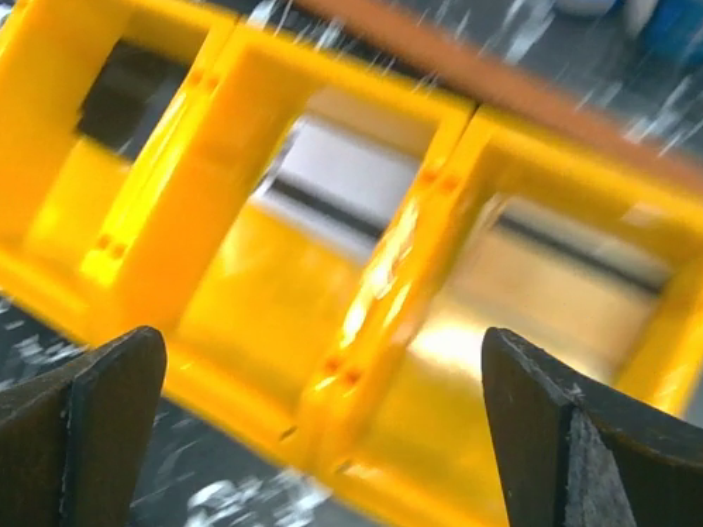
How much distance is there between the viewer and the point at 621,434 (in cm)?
7.8

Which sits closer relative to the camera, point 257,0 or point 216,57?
point 216,57

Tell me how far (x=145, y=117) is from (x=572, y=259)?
25.5cm

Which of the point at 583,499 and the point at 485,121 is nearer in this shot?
the point at 583,499

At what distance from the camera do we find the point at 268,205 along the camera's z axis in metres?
0.341

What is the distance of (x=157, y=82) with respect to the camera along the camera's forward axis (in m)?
0.364

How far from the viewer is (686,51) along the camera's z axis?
0.304 meters

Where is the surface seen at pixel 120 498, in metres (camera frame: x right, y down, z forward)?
(-0.045, 0.046, 0.119)

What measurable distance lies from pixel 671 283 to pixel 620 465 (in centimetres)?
24.2

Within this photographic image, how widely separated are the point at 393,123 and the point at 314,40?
11.1 centimetres

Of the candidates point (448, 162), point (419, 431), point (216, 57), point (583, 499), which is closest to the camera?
point (583, 499)

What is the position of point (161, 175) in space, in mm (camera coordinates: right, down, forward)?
(-87, -40, 278)

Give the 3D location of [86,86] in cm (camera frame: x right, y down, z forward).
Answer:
(-16.0, -10.7, 36.7)

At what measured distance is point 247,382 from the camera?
12.97 inches

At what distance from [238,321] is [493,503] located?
0.530 feet

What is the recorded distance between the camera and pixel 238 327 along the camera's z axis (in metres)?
0.336

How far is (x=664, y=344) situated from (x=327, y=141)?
0.195m

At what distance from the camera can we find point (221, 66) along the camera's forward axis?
28.3 centimetres

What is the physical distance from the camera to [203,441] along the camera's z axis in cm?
33.2

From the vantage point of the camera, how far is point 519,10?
1.111 feet

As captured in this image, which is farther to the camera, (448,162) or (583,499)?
(448,162)

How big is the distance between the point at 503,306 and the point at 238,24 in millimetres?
187

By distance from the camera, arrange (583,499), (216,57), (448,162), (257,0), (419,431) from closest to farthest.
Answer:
(583,499) < (448,162) < (216,57) < (419,431) < (257,0)
